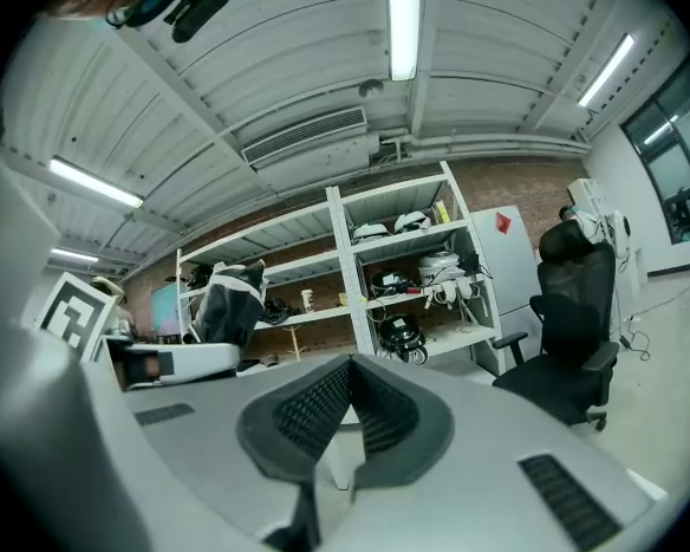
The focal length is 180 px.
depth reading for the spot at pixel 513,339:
0.71 m
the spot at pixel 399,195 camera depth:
1.38 m
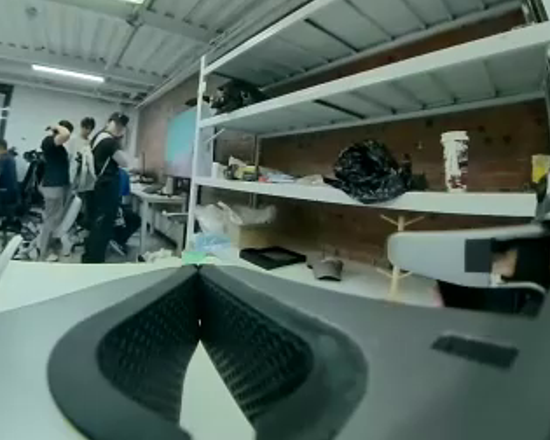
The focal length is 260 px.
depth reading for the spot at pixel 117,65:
3.24 m
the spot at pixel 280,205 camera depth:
2.07 m
